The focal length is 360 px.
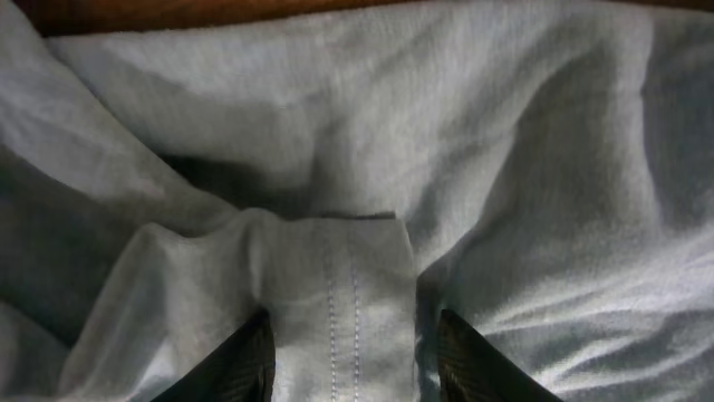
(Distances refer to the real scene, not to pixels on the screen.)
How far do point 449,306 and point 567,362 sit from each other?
3.8 centimetres

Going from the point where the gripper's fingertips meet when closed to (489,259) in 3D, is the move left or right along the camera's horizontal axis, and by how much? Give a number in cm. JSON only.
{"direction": "right", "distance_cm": 3.5}

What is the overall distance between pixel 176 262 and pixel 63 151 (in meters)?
0.04

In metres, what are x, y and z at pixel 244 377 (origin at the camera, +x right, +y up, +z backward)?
(-0.023, -0.036, -0.073)

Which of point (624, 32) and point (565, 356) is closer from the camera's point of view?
point (624, 32)

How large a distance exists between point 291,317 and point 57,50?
0.08 metres

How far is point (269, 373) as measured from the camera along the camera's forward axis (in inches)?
3.56

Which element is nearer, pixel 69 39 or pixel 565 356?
pixel 69 39

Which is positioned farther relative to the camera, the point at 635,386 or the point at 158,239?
the point at 635,386

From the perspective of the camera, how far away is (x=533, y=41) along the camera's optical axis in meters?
0.08

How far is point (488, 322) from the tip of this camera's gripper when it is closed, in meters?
0.04

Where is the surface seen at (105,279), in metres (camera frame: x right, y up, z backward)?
(-0.067, -0.021, -0.094)

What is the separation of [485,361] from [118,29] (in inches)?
4.26

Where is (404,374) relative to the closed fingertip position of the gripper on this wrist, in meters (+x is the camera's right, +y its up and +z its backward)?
(0.013, -0.013, -0.002)

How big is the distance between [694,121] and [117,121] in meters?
0.13

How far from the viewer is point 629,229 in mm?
86

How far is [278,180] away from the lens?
0.09m

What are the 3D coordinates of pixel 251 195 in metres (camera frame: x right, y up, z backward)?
(-0.028, 0.001, -0.095)

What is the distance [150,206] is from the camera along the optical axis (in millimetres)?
88

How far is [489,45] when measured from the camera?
8.0 cm

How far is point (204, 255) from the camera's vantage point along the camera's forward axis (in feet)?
0.29

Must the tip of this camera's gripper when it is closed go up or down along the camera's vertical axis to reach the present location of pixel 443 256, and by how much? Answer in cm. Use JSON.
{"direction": "up", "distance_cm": 1.9}

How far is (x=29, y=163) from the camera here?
85mm

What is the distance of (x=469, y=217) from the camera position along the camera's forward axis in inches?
3.71

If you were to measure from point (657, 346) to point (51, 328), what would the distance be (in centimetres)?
16.7
